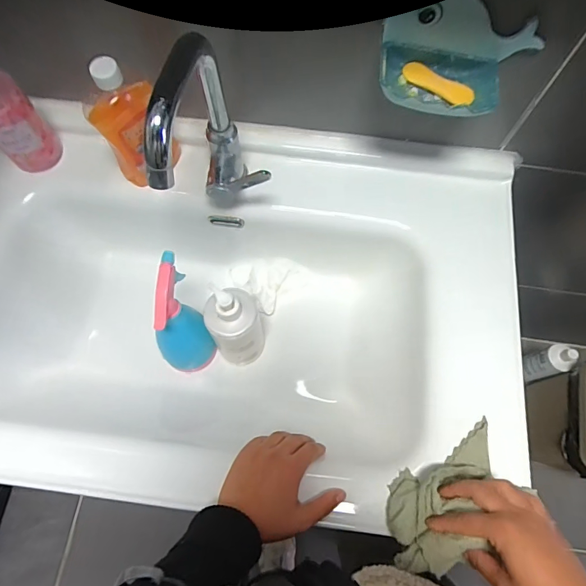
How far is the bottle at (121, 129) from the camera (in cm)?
49.7
